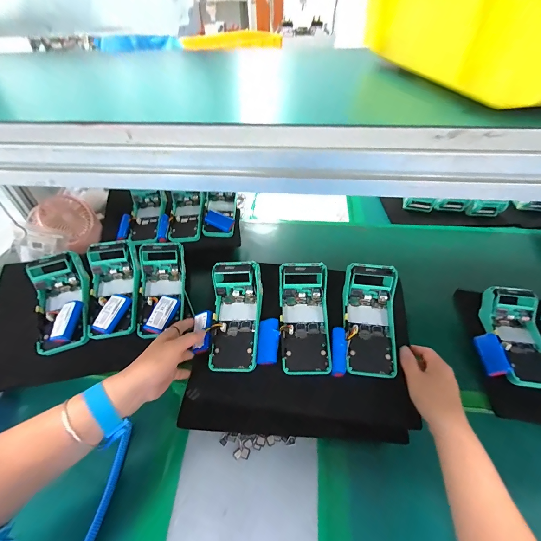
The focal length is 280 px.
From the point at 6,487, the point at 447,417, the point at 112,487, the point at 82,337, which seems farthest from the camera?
the point at 82,337

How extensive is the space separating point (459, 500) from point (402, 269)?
0.610 m

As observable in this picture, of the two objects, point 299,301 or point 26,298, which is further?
point 26,298

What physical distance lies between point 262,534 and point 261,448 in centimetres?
9.4

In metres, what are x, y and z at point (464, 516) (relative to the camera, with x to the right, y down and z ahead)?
(0.198, 0.252, 0.287)

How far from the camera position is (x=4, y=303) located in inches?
20.53

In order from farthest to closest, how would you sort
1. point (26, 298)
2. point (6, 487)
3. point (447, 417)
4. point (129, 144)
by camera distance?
point (26, 298) > point (447, 417) > point (6, 487) > point (129, 144)

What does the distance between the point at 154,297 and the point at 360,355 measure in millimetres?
368

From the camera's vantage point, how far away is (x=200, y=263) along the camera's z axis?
2.234ft

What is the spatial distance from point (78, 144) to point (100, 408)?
284mm

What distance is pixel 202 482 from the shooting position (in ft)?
1.282

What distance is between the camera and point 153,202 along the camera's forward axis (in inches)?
28.93

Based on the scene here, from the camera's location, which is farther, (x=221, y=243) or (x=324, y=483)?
(x=221, y=243)

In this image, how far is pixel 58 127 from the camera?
0.239 meters

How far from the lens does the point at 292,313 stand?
472 mm

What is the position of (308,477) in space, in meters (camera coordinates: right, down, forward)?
(0.053, 0.291, 0.394)

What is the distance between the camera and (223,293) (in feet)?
1.535

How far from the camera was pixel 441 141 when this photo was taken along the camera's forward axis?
220 mm

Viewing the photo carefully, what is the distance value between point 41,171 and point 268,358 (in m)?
0.351

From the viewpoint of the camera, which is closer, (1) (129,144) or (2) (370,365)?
(1) (129,144)

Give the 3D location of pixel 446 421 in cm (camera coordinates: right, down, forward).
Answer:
(21.5, 18.5, 34.4)

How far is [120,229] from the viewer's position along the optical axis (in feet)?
2.237

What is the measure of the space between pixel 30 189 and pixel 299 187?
0.853m
